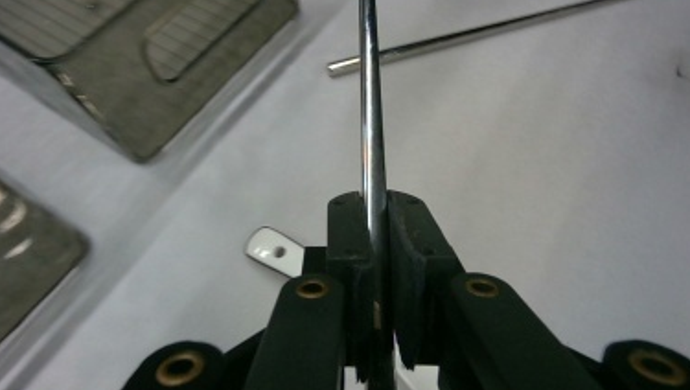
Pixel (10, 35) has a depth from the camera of 26.4 centimetres.
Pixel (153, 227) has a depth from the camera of 19.9 centimetres.
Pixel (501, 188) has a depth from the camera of 20.5 centimetres.
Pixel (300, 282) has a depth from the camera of 7.3 centimetres.
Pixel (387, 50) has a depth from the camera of 24.5 centimetres.
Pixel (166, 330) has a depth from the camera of 17.6 centimetres.
